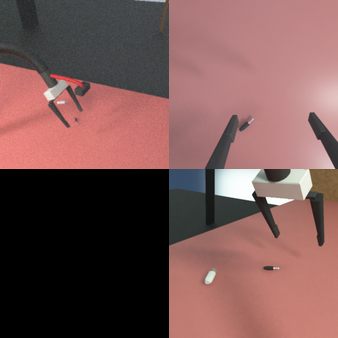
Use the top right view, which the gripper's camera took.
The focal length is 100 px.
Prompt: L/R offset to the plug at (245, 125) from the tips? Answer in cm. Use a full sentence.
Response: I need to move sideways to line up with the plug at (245, 125), and the move is 4.9 centimetres to the left.

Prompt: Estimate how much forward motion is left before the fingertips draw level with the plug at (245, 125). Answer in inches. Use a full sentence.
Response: In the pointing direction, the distance still to close between the jaws and the plug at (245, 125) is 1.5 inches.

